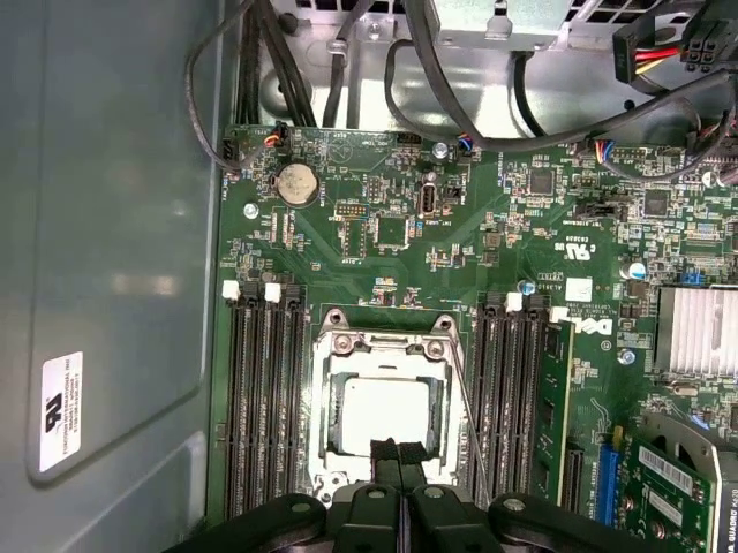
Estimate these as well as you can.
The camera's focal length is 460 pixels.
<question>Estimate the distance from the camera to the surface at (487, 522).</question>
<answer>about 10.4 cm</answer>
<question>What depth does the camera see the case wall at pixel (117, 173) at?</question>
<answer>about 14.8 cm</answer>
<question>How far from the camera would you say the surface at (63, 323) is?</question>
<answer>about 12.6 cm</answer>
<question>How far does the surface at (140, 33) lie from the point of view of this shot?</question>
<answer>about 15.7 cm</answer>
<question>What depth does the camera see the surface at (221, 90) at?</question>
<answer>about 22.9 cm</answer>
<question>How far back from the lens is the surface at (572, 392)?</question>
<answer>about 23.2 cm</answer>
